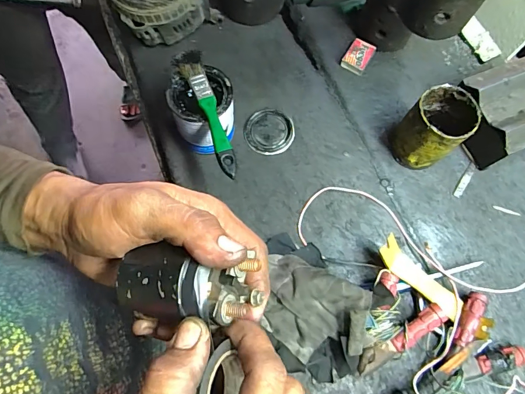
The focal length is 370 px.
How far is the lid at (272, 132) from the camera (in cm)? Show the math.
Edge pixels: (243, 132), (294, 132)
Actual size across the line of sight ≈ 7.8 cm
Apparent size = 294 − 243 = 51 px
Depth = focal length × actual size ÷ apparent size = 370 × 7.8 ÷ 51 = 56.6 cm
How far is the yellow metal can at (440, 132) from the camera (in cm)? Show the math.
Edge pixels: (394, 158), (472, 95)
Actual size across the line of sight ≈ 13.7 cm
Apparent size = √((472 − 394)² + (158 − 95)²) = 100 px
Depth = focal length × actual size ÷ apparent size = 370 × 13.7 ÷ 100 = 50.7 cm
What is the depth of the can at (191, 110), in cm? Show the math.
Edge pixels: (206, 65), (206, 154)
Actual size across the line of sight ≈ 12.5 cm
Apparent size = 154 − 65 = 89 px
Depth = focal length × actual size ÷ apparent size = 370 × 12.5 ÷ 89 = 52.0 cm
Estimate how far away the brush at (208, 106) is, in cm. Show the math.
Edge pixels: (184, 52), (230, 178)
Actual size across the line of sight ≈ 16.3 cm
Apparent size = √((230 − 184)² + (178 − 52)²) = 134 px
Depth = focal length × actual size ÷ apparent size = 370 × 16.3 ÷ 134 = 45.0 cm
